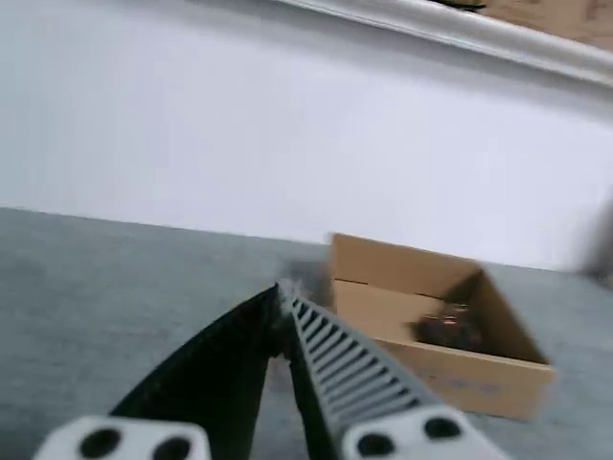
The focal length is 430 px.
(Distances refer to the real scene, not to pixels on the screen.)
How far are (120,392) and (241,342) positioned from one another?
19.2cm

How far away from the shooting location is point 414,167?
46.9cm

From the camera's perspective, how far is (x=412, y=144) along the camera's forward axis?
1.500ft

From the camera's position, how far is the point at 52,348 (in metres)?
0.278

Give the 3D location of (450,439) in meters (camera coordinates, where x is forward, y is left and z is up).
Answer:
(0.073, -0.024, -0.035)

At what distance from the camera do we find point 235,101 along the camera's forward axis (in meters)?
0.417

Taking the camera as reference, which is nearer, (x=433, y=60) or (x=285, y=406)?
(x=285, y=406)

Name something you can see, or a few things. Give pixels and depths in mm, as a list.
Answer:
- box (450,375): 291 mm
- white wall (288,126): 434 mm

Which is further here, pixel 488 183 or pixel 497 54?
pixel 488 183

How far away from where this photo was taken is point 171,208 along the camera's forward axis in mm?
455

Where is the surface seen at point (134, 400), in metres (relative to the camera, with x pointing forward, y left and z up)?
(0.084, 0.033, -0.033)

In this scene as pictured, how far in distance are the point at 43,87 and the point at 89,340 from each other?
24.3 cm

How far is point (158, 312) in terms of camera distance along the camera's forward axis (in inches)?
13.03

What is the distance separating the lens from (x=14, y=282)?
32.8cm

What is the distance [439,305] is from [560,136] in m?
0.231

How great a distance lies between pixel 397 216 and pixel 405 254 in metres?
0.086

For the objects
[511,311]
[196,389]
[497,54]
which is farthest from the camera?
[497,54]

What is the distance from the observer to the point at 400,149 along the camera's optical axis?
45.9 centimetres
